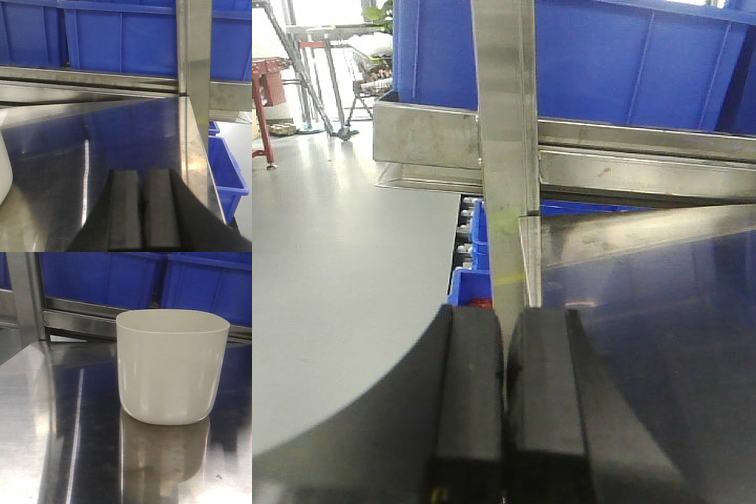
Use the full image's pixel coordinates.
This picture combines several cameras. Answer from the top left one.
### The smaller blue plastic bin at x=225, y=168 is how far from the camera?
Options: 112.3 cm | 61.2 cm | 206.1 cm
112.3 cm

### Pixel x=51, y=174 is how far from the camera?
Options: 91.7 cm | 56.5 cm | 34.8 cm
34.8 cm

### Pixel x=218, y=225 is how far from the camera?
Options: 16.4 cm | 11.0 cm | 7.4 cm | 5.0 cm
7.4 cm

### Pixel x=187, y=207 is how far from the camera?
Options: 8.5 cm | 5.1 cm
8.5 cm

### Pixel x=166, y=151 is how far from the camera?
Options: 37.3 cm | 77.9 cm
37.3 cm

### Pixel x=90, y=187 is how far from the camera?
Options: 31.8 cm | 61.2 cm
31.8 cm

